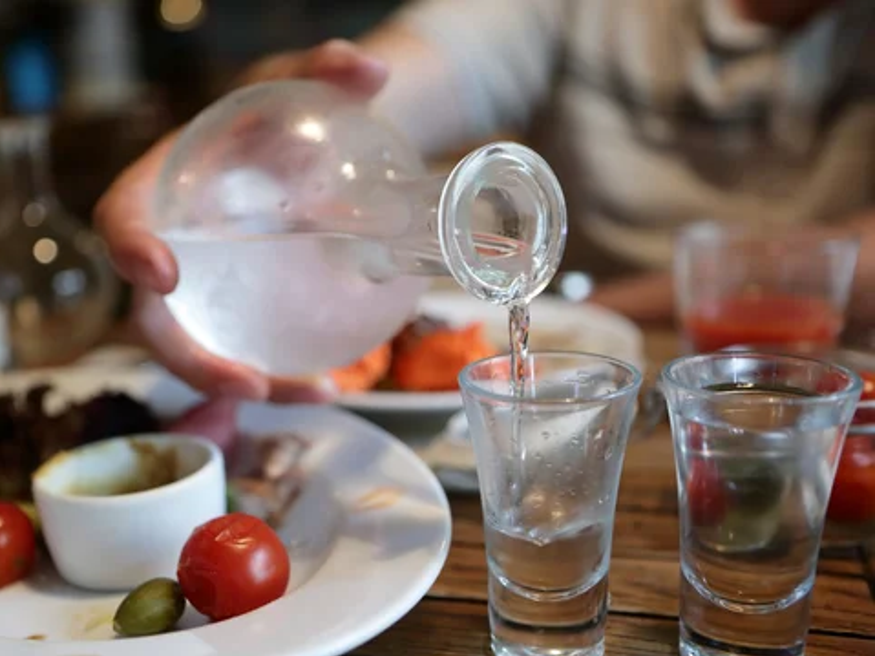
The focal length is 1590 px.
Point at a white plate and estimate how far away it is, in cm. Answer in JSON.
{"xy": [494, 318], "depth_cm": 70.3}
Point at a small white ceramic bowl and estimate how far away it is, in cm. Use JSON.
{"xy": [125, 518], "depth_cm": 47.2}
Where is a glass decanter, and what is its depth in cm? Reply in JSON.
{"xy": [337, 227], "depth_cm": 48.9}
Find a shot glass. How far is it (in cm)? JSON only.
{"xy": [753, 507], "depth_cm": 41.2}
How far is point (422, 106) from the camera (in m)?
0.83
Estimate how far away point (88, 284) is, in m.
0.72
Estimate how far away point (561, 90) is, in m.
0.90
